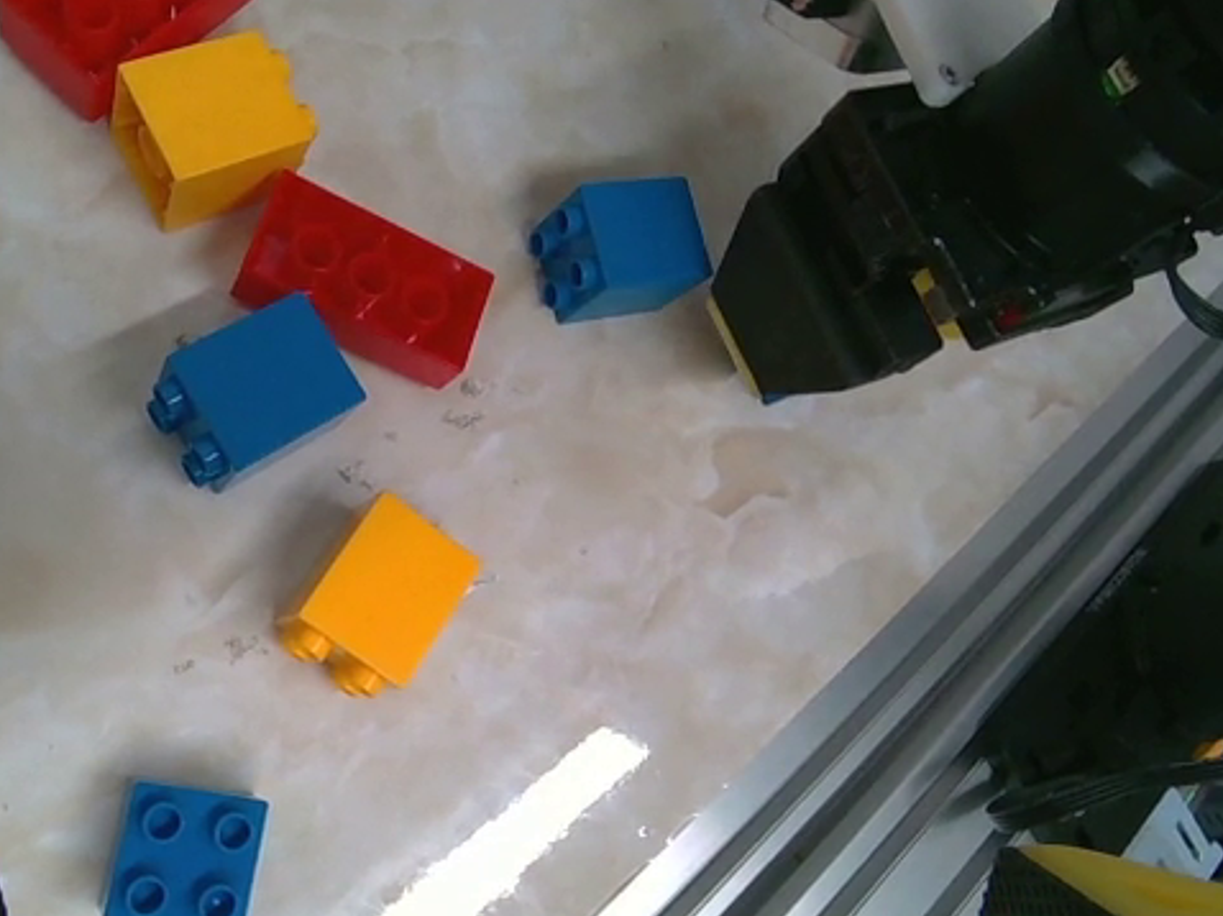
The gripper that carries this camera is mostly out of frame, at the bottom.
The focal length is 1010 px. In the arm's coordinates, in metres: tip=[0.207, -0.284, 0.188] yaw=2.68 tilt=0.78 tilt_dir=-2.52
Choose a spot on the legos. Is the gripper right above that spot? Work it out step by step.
Legos: pixel (377, 592)
Going straight down, the gripper lands at: (205, 798)
Error right in the picture ≈ 0.035 m
Error up in the picture ≈ 0.049 m
Picture right, in the arm's axes = (cos(yaw), sin(yaw)) = (cos(2.68), sin(2.68)) = (-0.895, 0.445)
Picture up, in the arm's axes = (-sin(yaw), cos(yaw)) = (-0.445, -0.895)
Move = error right × picture right + error up × picture up = 0.035 × (-0.895, 0.445) + 0.049 × (-0.445, -0.895) = (-0.053, -0.028) m
Goal = tip + move = (0.207, -0.284) + (-0.053, -0.028) = (0.154, -0.312) m
Length of the move = √((-0.053)² + (-0.028)²) = 0.060 m
Lined up (within 0.02 m)? 0.060 ≥ 0.02, so no
